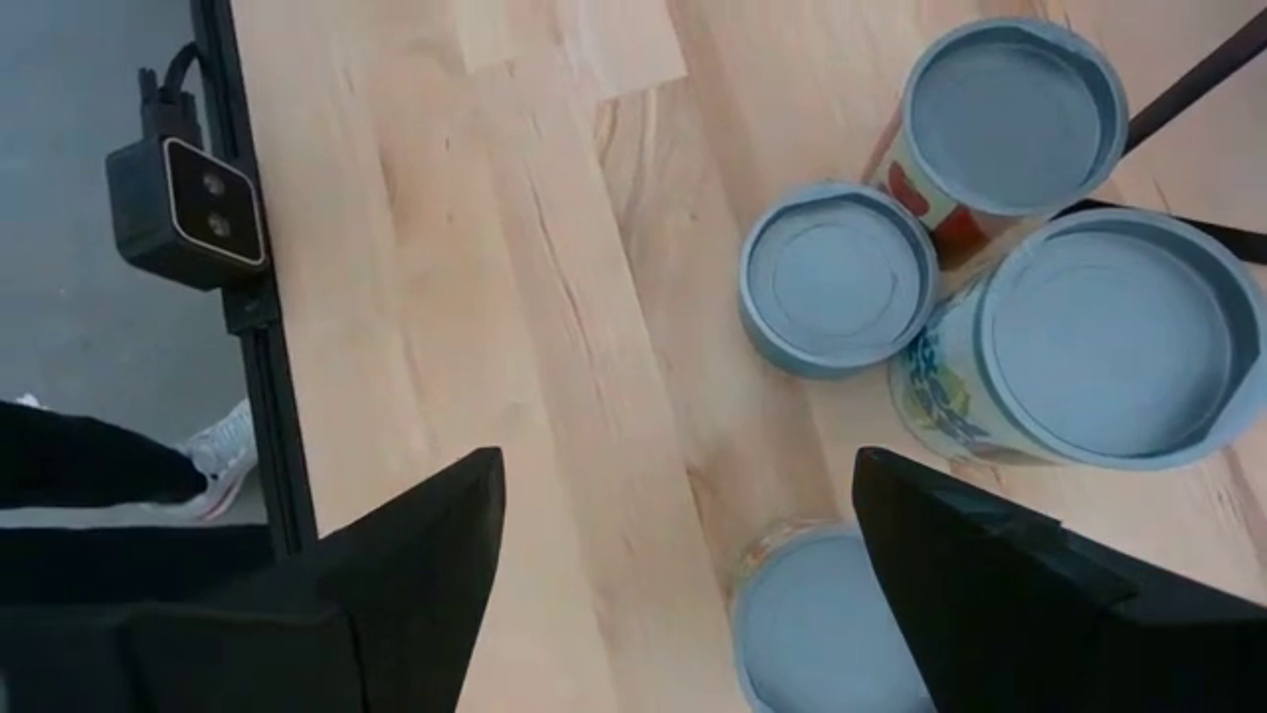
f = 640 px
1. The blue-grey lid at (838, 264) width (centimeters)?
6.6 centimeters wide.
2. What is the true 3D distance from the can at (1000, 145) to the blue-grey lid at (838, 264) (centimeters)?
~5.9 centimeters
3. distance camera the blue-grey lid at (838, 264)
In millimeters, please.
The camera is 221 millimeters from the blue-grey lid at (838, 264).
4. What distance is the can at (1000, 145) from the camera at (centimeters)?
Its depth is about 19.8 centimeters.
